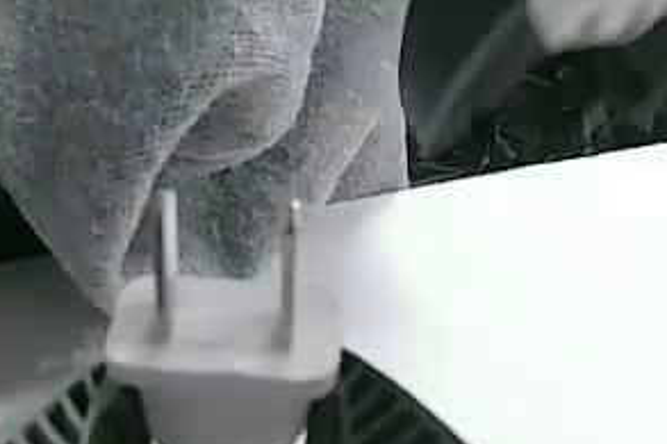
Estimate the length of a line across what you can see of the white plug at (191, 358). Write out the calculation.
Real size ≈ 2.5 cm
Edge pixels: (112, 328), (310, 403)
Apparent size = √((310 - 112)² + (403 - 328)²) = 212 px
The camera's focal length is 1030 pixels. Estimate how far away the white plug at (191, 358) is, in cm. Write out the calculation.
Distance from the camera = focal length × real size / apparent size = 1030 × 2.5 / 212 = 12.1 cm
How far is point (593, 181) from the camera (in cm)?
51.4
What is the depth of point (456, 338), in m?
0.383
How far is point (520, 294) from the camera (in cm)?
41.2
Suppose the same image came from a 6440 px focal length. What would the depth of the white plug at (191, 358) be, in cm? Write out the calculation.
Distance from the camera = focal length × real size / apparent size = 6440 × 2.5 / 212 = 75.9 cm
